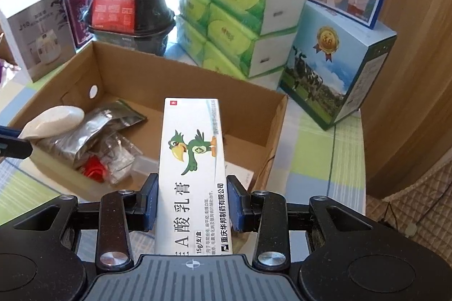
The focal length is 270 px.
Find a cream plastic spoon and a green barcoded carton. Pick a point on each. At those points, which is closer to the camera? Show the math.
Cream plastic spoon: at (56, 121), depth ≈ 22.1 cm
Green barcoded carton: at (254, 54), depth ≈ 40.2 cm
Compare the depths: 22.1 < 40.2
Closer: cream plastic spoon
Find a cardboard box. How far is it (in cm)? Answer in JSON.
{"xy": [338, 58], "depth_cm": 38.6}
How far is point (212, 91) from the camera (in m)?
0.405
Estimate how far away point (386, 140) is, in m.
0.654
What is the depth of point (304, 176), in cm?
41.6
